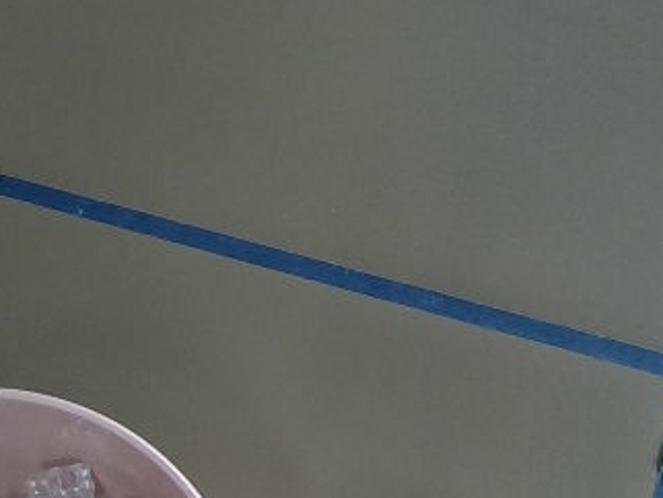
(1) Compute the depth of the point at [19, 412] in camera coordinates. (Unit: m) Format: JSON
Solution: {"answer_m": 0.345}
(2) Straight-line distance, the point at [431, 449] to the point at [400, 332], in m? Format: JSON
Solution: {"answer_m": 0.055}
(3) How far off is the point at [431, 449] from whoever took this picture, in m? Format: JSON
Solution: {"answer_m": 0.408}
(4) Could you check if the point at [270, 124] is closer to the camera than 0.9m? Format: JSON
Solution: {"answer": true}
